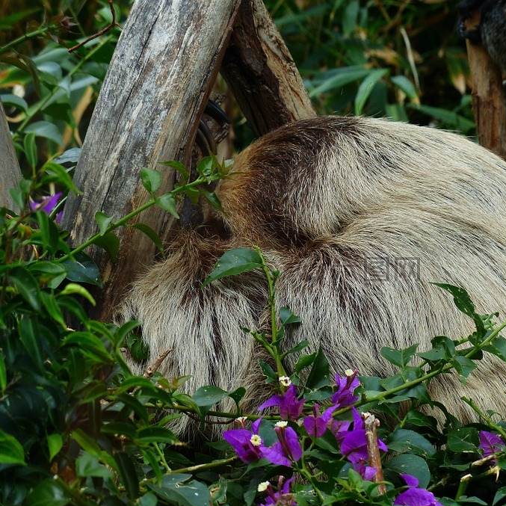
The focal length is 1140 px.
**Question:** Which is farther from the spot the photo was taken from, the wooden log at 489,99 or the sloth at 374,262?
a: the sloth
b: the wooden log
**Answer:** b

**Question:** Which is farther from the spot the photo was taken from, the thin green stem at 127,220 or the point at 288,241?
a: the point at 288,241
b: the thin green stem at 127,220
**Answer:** a

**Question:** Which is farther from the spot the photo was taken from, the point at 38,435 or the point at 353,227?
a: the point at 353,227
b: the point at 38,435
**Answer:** a

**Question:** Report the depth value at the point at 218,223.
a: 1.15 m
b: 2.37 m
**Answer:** a

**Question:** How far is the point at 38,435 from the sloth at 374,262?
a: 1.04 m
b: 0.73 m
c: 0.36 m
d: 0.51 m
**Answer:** c

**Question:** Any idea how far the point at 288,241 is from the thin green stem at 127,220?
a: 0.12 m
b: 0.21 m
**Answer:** b

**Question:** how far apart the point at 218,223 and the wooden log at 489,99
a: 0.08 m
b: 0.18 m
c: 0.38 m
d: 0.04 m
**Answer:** c

